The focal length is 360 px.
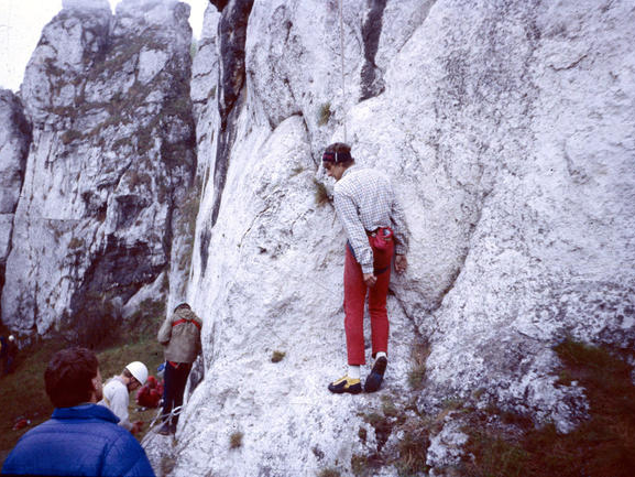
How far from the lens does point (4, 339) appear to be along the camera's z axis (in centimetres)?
2338

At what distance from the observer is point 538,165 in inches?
163

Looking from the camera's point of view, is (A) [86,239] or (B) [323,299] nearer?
(B) [323,299]

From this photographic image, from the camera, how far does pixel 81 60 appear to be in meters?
32.9

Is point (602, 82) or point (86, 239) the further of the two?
point (86, 239)

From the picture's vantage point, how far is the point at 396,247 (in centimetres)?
506

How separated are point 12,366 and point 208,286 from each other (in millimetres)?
23176

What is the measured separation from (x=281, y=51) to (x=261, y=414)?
7.00m

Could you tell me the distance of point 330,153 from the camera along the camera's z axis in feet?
15.7

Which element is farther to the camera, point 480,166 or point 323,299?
point 323,299

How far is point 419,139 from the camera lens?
512 cm

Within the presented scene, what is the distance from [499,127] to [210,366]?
569cm

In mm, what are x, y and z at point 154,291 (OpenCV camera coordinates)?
(-11244, 3646, 24268)

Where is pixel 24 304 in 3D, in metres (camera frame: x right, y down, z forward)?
(-22.53, 5.08, 26.78)

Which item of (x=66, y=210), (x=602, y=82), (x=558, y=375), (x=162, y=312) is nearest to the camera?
(x=558, y=375)

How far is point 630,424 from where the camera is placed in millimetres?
2707

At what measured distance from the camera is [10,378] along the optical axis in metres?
21.0

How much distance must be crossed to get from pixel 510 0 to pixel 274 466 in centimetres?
643

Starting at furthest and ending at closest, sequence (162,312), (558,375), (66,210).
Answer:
(66,210) → (162,312) → (558,375)

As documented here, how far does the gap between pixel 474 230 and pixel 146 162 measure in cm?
2770

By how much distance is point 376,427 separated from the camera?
3760mm

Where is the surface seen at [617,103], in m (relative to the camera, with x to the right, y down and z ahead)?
(3.02, -1.36, 3.68)

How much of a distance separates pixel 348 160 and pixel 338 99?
216cm
